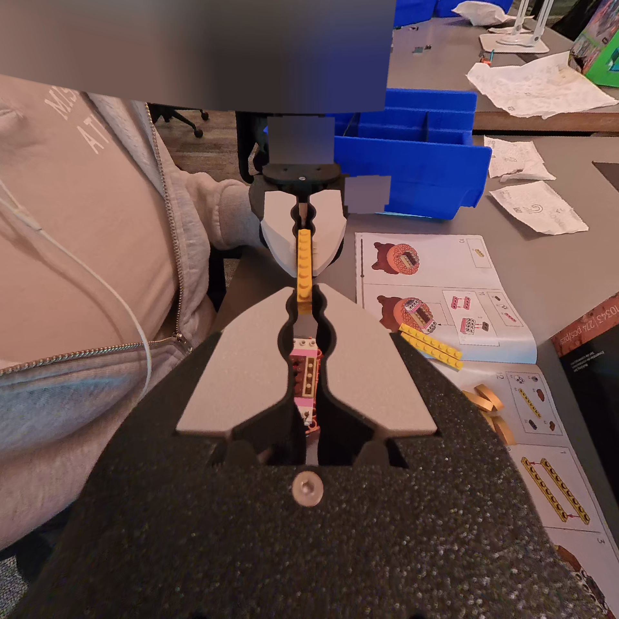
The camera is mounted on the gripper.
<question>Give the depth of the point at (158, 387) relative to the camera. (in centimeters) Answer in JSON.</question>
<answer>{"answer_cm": 7.3}</answer>
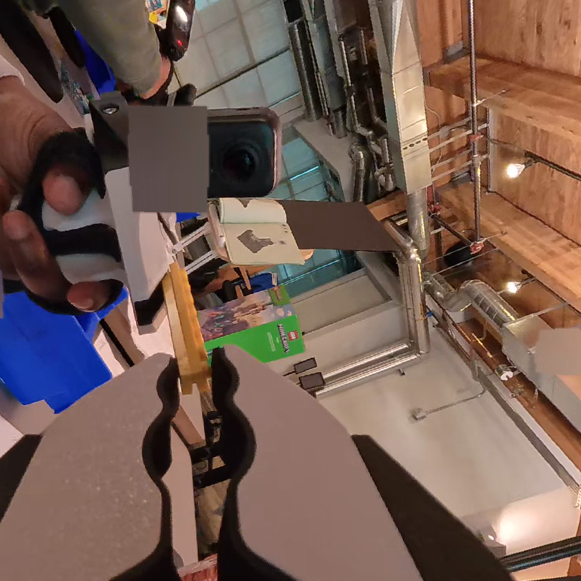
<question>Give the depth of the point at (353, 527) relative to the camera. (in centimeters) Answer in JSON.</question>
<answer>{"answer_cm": 7.1}</answer>
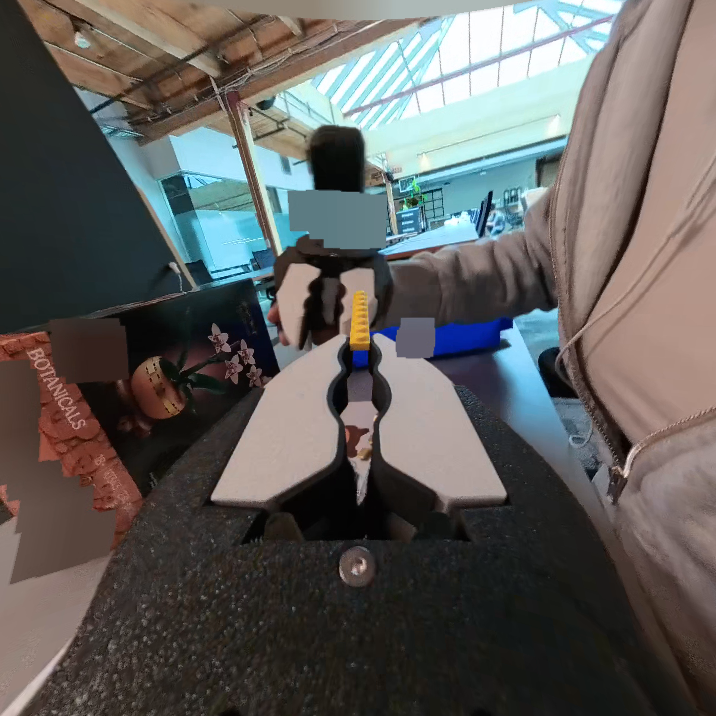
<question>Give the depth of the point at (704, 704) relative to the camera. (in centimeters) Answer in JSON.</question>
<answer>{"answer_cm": 13.2}</answer>
